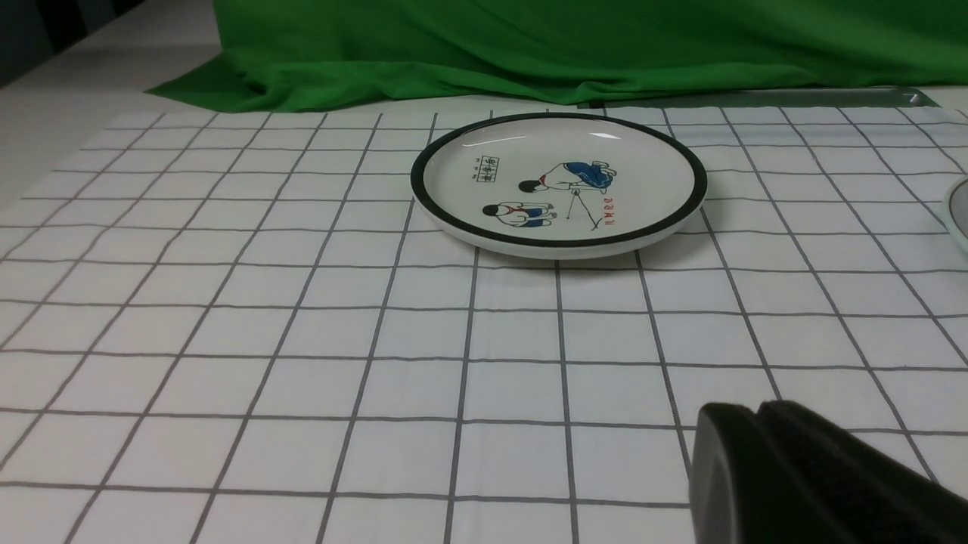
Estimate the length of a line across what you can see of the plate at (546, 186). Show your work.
Physical size ~ 18.4 cm
Edge pixels: (411, 186), (706, 186)
Apparent size = 706 - 411 = 295 px
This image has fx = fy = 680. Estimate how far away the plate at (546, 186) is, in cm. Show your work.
Distance from the camera = focal length * physical size / apparent size = 680 * 18.4 / 295 = 42.4 cm
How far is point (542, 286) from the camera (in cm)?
38.0
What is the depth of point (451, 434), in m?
0.30
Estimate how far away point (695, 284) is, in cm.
37.8
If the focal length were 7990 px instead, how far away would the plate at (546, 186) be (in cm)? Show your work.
Distance from the camera = focal length * physical size / apparent size = 7990 * 18.4 / 295 = 498.4 cm
